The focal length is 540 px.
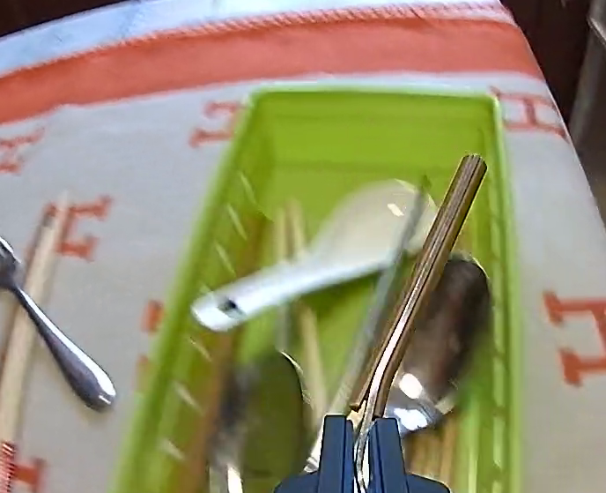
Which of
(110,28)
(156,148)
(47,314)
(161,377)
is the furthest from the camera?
(110,28)

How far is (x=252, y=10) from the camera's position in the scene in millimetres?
429

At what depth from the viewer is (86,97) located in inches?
14.74

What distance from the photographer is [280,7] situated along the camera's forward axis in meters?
0.43

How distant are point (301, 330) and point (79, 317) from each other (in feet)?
0.38

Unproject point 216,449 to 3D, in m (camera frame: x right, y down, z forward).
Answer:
(-0.032, 0.070, 0.179)

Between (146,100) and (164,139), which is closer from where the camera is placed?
(164,139)

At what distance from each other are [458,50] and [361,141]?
0.463 feet

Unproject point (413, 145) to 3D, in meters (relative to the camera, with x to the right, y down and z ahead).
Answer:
(0.054, -0.050, 0.259)

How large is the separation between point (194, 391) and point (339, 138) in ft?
0.47

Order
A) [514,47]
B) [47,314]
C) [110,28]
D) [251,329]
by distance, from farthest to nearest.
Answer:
1. [110,28]
2. [514,47]
3. [47,314]
4. [251,329]

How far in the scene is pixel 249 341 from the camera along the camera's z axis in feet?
0.71

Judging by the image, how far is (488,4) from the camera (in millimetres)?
398

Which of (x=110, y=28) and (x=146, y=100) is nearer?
(x=146, y=100)

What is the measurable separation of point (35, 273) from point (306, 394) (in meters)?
0.17

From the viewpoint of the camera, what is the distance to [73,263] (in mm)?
267

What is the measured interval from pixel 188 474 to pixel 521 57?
328mm

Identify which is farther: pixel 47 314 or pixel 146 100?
pixel 146 100

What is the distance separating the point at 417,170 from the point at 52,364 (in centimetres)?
20.1

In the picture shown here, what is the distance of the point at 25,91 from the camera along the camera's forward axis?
1.335ft

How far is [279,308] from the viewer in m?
0.22

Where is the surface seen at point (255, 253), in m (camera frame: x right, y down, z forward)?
(-0.021, 0.003, 0.246)

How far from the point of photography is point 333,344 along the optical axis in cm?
21.3
